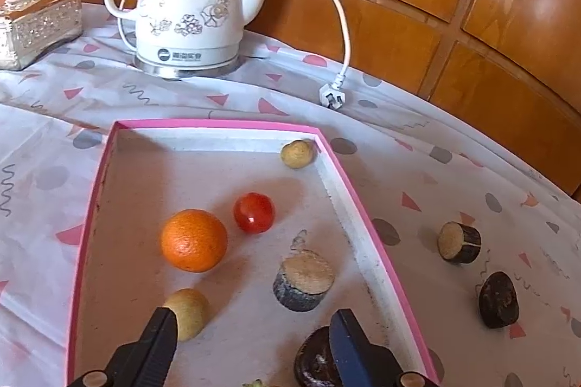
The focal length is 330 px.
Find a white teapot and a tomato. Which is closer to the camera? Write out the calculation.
White teapot: at (190, 17), depth: about 33.6 cm
Tomato: at (253, 210), depth: about 22.4 cm
Comparison: 22.4 < 33.6
Closer to the camera: tomato
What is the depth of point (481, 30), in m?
0.34
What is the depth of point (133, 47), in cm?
43.1
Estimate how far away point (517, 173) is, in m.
0.41
